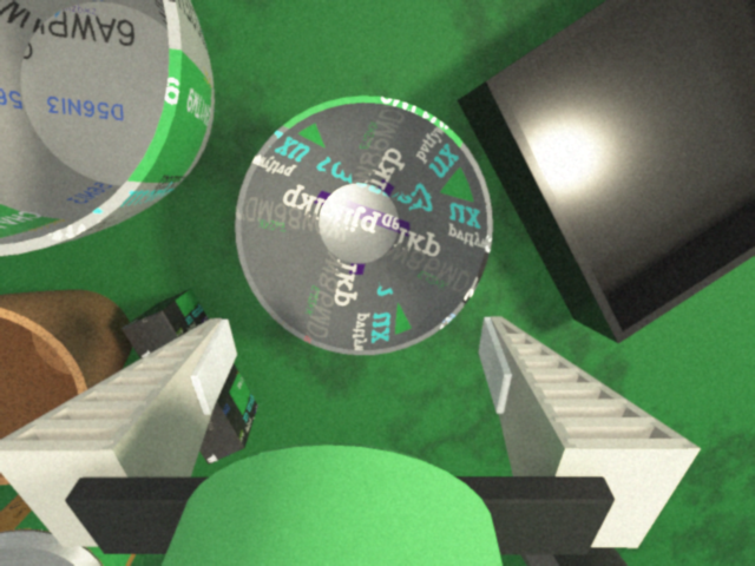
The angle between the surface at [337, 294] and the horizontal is 54°.
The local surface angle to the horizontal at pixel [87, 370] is 84°.
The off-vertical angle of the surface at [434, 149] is 26°.
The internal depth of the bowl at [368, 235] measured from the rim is 61 millimeters.
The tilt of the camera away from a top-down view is 15°.
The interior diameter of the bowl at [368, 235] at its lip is 129 millimeters.
